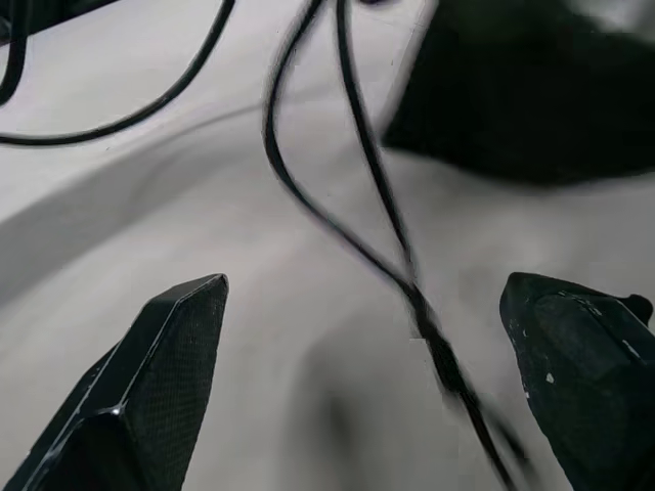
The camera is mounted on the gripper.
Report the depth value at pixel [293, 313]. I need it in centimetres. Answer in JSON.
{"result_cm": 13.4}
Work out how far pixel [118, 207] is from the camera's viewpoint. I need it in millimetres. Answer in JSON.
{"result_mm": 201}
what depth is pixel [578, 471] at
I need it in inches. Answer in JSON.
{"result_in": 2.7}
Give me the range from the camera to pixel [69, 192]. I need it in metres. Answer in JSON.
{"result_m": 0.218}
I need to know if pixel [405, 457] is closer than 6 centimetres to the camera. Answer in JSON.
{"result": false}
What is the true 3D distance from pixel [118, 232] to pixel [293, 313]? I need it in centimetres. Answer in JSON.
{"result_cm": 10.6}
